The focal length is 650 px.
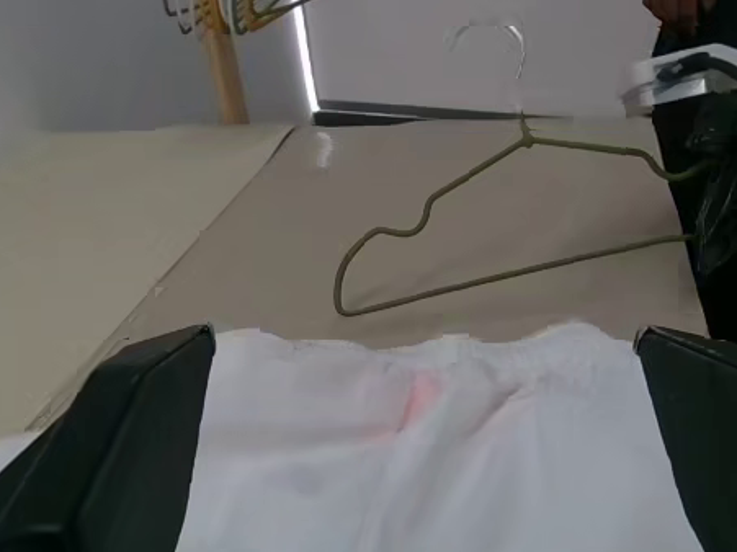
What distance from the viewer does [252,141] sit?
768mm

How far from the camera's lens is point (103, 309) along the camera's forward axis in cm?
49.7

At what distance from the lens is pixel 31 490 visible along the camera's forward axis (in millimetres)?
61

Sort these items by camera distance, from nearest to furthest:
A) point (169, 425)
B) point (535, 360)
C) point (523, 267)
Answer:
point (169, 425), point (535, 360), point (523, 267)

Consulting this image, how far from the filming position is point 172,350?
8.7cm

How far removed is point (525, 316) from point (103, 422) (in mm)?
372

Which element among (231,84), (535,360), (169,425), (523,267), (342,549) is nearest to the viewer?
(169,425)

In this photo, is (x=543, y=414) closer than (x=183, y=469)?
No

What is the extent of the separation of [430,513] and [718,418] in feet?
0.738

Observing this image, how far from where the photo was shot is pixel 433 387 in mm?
355

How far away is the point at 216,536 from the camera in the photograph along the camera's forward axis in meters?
0.289

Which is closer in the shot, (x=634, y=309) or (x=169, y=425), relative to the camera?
(x=169, y=425)

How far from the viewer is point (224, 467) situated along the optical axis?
1.050 ft

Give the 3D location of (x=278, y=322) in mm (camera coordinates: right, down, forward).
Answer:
(-63, 32, 449)

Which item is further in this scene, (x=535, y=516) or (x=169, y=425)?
(x=535, y=516)

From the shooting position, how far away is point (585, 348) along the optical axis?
0.351 meters

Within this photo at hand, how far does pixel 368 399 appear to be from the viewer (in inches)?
13.84

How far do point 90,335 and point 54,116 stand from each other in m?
0.555

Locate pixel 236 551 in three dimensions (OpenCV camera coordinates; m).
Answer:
(-0.060, 0.124, 0.282)

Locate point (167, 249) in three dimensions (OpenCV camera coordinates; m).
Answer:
(-0.177, -0.024, 0.566)

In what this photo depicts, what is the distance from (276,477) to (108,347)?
0.659ft

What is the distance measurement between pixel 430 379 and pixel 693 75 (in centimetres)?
22.3

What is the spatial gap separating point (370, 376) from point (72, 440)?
11.95 inches
